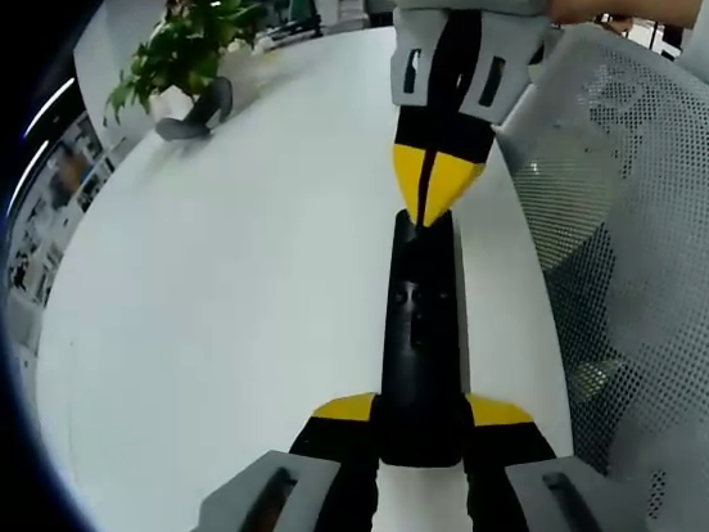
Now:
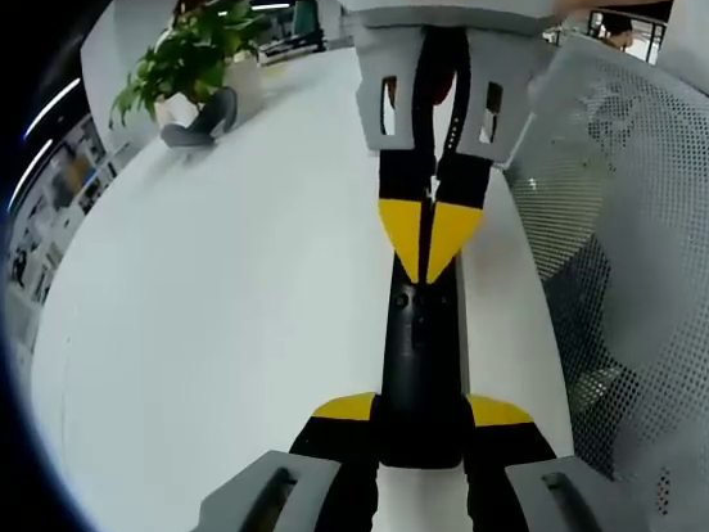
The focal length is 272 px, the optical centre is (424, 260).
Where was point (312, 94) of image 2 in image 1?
[309, 80]
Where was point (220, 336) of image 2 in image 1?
[218, 332]
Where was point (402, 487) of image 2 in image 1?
[403, 486]
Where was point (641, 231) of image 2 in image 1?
[647, 222]
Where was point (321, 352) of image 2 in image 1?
[319, 348]
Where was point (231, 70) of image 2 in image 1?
[226, 60]
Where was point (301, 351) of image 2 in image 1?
[298, 347]
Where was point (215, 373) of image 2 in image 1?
[214, 370]
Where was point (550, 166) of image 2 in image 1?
[553, 151]
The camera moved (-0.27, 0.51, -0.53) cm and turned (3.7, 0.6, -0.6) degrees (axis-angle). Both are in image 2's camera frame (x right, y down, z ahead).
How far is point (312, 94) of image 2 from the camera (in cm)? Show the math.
In image 1: (309, 80)
Lens distortion: too large to triangulate
Estimated depth ≈ 44.7 cm
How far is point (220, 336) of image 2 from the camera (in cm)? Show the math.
In image 1: (218, 332)
Lens distortion: too large to triangulate
Estimated depth ≈ 13.9 cm
